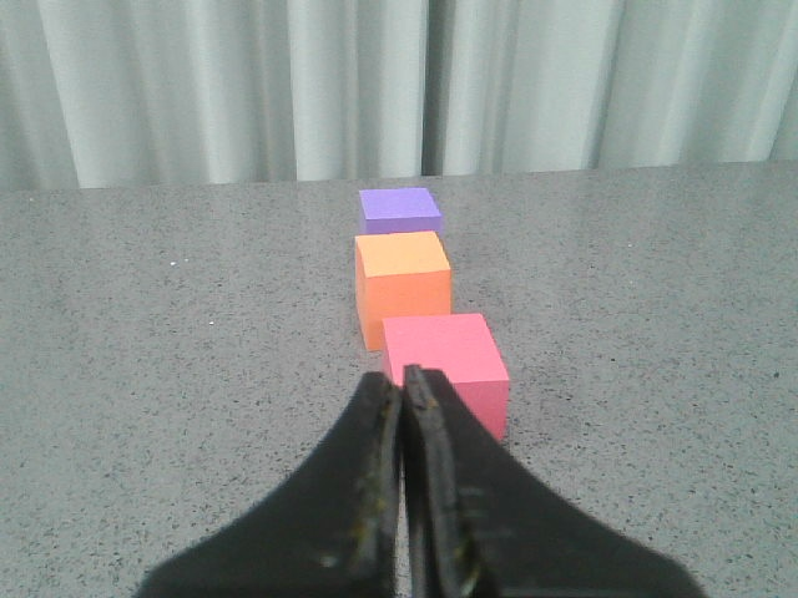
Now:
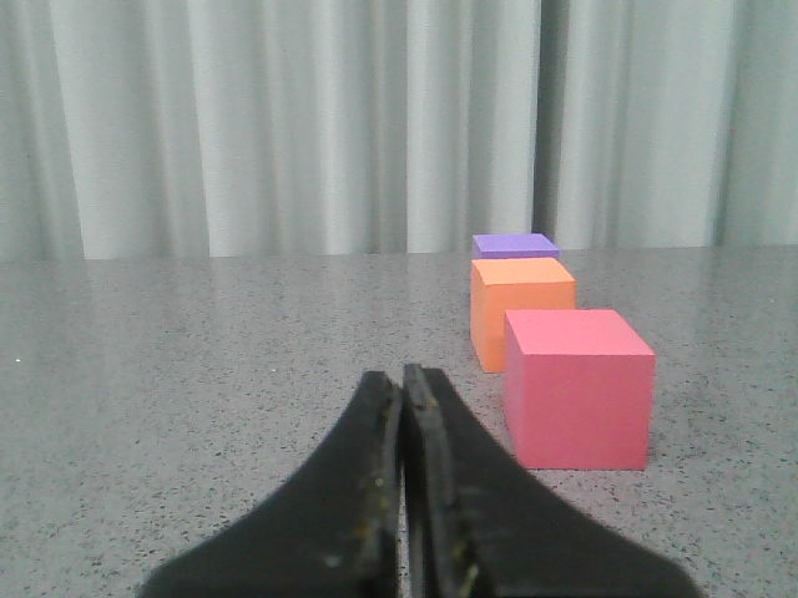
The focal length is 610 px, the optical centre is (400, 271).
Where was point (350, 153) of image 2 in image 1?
[228, 75]
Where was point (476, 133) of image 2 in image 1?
[364, 54]
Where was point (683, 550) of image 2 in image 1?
hidden
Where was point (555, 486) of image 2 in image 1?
hidden
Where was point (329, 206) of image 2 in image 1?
[209, 132]
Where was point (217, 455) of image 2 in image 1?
[107, 478]
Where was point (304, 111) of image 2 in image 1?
[171, 25]
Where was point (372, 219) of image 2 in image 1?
[257, 144]
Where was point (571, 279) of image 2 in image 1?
[448, 267]
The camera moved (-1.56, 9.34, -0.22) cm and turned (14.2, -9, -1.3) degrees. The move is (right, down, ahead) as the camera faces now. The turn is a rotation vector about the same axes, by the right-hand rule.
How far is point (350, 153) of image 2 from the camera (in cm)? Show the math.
Same point in image 1: (228, 75)
Lens distortion: small
Without the rotation = (228, 75) rotated by (-14.2, 9, 1.3) degrees = (336, 234)
Shift in y = 234 - 153 = 81 px
Pixels from centre = 234 - 271 = -37 px
Depth = (focal length * move down - pixels from centre * move ahead) / shift = (610 * 9.34 - (-37) * (-0.22)) / 81 = (5697.4 - 8.14) / 81 = 5689.26 / 81 = 70.2 cm
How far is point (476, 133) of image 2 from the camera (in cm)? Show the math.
Same point in image 1: (364, 54)
Lens distortion: small
Without the rotation = (364, 54) rotated by (-14.2, 9, 1.3) degrees = (463, 214)
Shift in y = 214 - 133 = 81 px
Pixels from centre = 214 - 271 = -57 px
Depth = (focal length * move down - pixels from centre * move ahead) / shift = (610 * 9.34 - (-57) * (-0.22)) / 81 = (5697.4 - 12.54) / 81 = 5684.86 / 81 = 70.2 cm
